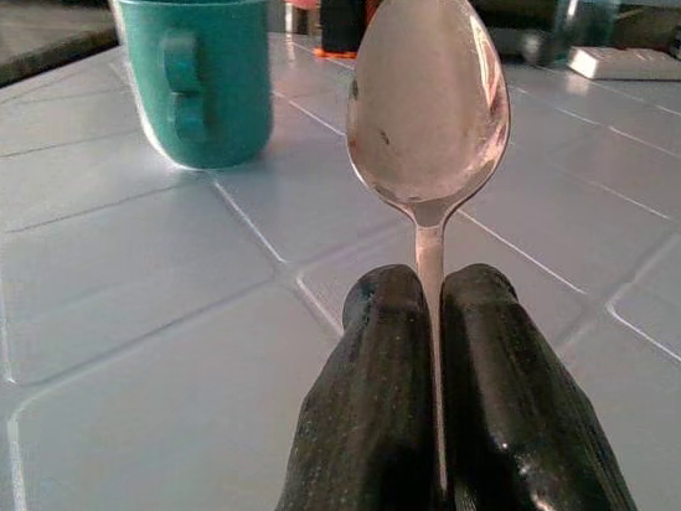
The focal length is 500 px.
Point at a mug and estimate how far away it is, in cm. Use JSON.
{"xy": [196, 40], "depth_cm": 24.1}
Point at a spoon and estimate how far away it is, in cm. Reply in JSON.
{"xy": [428, 107], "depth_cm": 12.3}
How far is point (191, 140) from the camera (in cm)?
26.4
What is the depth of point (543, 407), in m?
0.060
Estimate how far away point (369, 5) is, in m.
0.541
